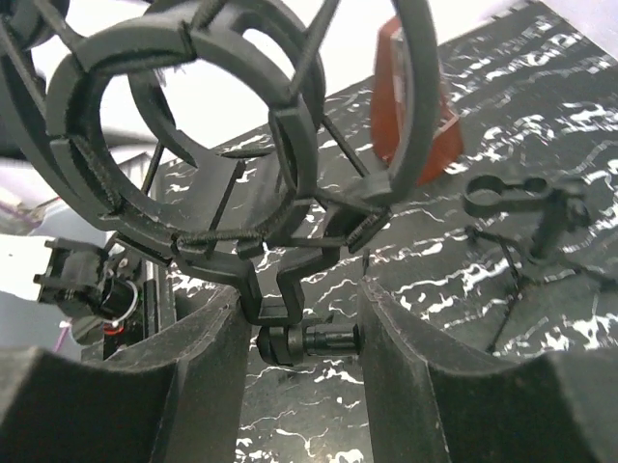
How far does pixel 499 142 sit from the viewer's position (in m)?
0.51

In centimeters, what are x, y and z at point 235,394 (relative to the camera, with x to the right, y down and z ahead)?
(-2.1, 4.6, 10.9)

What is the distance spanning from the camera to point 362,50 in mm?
667

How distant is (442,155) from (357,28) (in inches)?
11.54

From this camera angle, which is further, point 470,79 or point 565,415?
point 470,79

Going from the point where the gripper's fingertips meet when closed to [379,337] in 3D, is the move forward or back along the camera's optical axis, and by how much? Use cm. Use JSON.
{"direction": "back", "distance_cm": 5.1}

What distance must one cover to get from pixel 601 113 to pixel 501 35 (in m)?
0.21

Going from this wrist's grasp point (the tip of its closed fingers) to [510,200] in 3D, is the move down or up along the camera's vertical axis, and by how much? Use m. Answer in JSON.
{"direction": "up", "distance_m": 0.044}

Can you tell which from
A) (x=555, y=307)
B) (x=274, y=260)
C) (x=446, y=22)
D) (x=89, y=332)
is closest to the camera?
(x=555, y=307)

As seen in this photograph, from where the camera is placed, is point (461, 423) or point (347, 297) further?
point (347, 297)

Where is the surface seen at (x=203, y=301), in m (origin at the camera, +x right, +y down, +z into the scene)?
(-0.151, 0.094, 0.539)

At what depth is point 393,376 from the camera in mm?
84

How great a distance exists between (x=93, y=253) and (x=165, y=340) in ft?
1.54

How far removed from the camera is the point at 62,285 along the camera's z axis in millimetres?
445

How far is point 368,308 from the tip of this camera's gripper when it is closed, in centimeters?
3.8

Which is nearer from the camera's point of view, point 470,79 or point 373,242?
point 373,242

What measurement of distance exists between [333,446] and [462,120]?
46.4 centimetres

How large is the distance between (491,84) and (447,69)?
7.7 centimetres

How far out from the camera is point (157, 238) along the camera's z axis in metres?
0.12

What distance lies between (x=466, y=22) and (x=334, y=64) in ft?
0.79

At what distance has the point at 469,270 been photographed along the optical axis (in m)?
0.44

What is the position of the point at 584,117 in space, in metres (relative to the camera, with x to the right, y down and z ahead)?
(0.362, -0.155, 0.492)

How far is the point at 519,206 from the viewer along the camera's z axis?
0.26m

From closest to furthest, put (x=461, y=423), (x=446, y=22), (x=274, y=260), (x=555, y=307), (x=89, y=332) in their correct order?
(x=461, y=423)
(x=555, y=307)
(x=274, y=260)
(x=89, y=332)
(x=446, y=22)

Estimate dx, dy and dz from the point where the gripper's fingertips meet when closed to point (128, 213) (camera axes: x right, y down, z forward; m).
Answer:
(-0.056, -0.027, -0.029)

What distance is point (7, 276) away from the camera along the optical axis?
42.3 cm

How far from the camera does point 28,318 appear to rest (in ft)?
2.07
